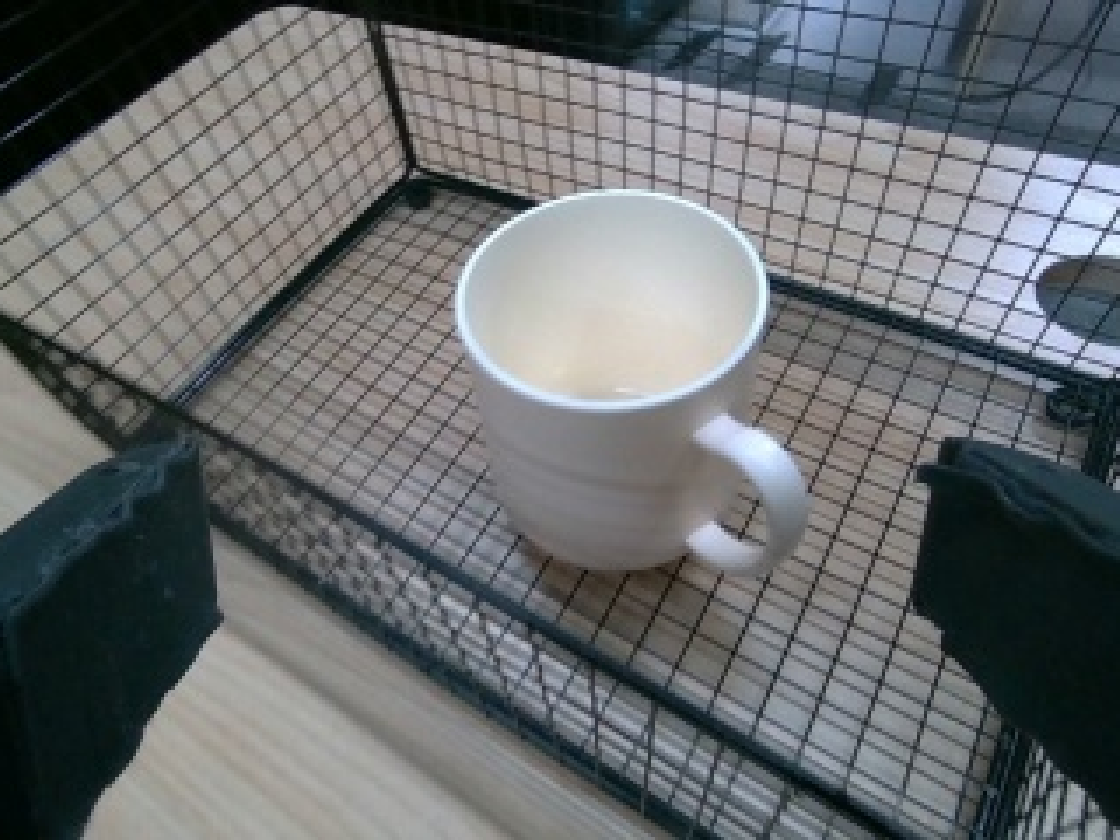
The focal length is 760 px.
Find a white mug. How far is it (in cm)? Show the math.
Position in the image: (610, 299)
Endpoints: (592, 195), (661, 563)
Apparent size = sqrt((661 - 592)**2 + (563 - 195)**2) = 374 px
Physical size ~ 11.1 cm
Depth = focal length * physical size / apparent size = 760 * 11.1 / 374 = 22.6 cm
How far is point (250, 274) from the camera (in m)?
0.376
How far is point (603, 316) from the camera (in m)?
0.250
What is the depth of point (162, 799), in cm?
23.6
